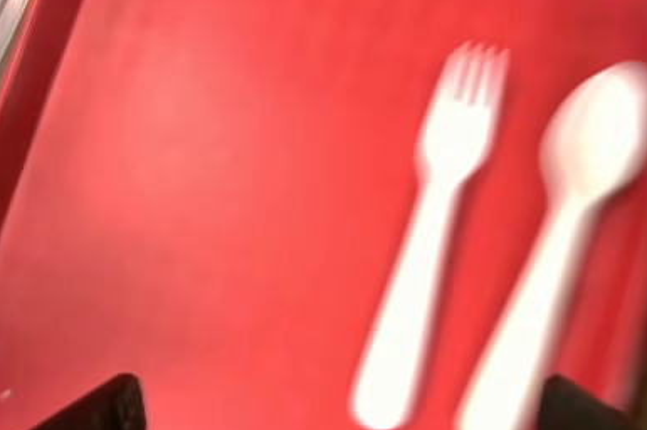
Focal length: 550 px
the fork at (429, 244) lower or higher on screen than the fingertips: Higher.
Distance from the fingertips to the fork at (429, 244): 13.6cm.
